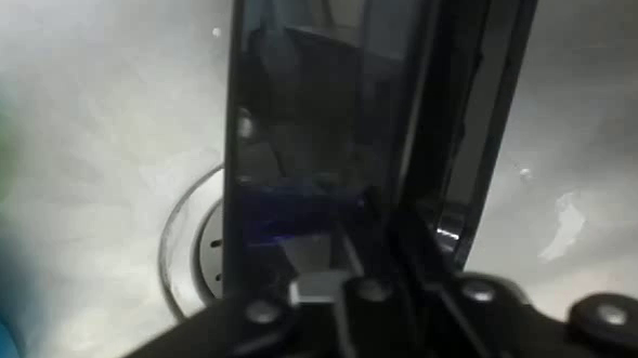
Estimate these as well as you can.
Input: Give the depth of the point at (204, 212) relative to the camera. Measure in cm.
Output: Roughly 34.0 cm.
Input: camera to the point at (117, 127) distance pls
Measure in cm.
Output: 31.6 cm or so.
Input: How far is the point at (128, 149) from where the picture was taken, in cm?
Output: It's roughly 32.2 cm from the lens.
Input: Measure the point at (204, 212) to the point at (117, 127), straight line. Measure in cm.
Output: The distance is about 5.4 cm.
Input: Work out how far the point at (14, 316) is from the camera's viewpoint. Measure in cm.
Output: Estimated at 35.5 cm.
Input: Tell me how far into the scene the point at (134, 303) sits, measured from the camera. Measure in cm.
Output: Roughly 36.0 cm.
